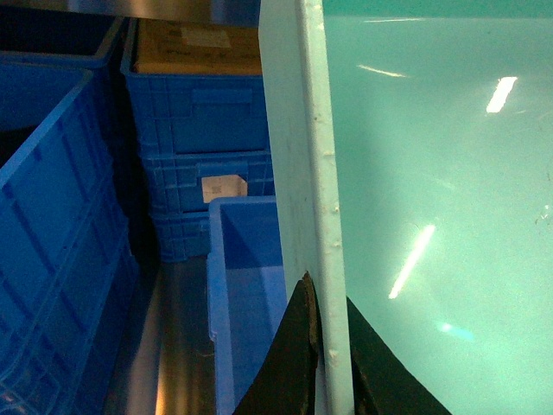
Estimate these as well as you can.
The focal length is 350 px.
Question: If I'm looking through this camera, how far away is point (34,308)? No need to be exact.
Answer: 41 centimetres

Question: Where along the depth axis is point (206,183), counting from the camera? No need to be exact.
Answer: 72 centimetres

Question: Order point (409,303) and point (104,236) by distance to the camera: which is closest?
Answer: point (409,303)

Question: Compute the depth of point (472,162) in camera coordinates. No need to be exact.
Answer: 18 centimetres

Question: Relative to point (415,77), how far back does point (84,142) sit? No need to be exact.
Answer: 35 centimetres

